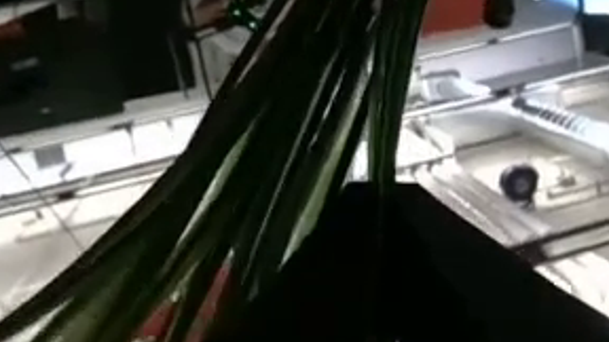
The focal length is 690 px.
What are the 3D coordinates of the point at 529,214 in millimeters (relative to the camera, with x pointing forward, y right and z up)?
(4790, 1572, -295)

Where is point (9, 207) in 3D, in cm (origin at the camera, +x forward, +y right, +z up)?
(513.2, -214.2, -25.7)

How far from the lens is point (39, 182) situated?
16.774 feet

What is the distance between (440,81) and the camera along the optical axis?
17.470ft

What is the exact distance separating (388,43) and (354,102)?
10mm

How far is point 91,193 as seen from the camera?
5.187 m

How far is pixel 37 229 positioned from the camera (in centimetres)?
522.5

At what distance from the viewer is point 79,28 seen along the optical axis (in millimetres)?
3074

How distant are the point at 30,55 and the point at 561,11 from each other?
12.389 feet

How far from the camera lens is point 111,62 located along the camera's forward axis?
3174 millimetres

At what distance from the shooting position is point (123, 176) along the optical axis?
5177mm

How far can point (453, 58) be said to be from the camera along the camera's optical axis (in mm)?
5248

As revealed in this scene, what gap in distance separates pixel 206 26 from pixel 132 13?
1.186 feet

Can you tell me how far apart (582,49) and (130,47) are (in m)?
3.557

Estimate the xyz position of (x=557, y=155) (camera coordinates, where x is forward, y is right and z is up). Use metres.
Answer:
(5.203, 1.935, 0.126)

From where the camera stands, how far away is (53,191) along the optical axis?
513.9cm

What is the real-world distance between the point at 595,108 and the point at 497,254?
19.377ft
